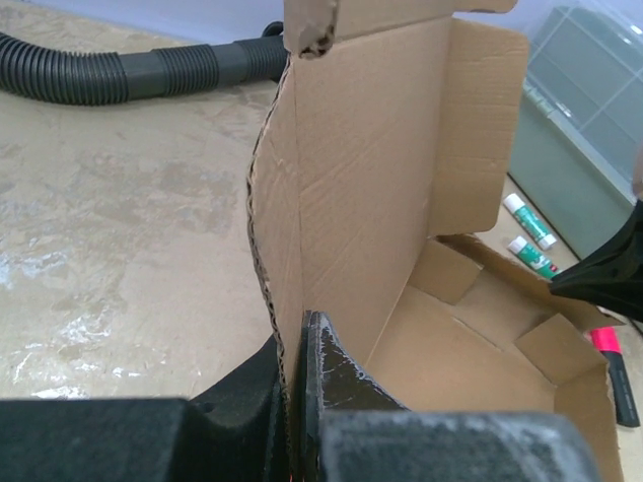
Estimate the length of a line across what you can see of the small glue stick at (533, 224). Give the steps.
Real span ≈ 8.2 cm
Endpoints: (508, 195), (551, 246)
Span in pixels = √((551 − 508)² + (246 − 195)²) = 67 px
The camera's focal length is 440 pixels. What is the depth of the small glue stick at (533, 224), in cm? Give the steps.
Distance from the camera = focal length × real span / span in pixels = 440 × 8.2 / 67 = 53.9 cm
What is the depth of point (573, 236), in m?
0.552
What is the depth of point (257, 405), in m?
0.077
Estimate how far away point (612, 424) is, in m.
0.333
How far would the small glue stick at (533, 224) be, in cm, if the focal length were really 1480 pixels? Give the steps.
Distance from the camera = focal length × real span / span in pixels = 1480 × 8.2 / 67 = 181.1 cm
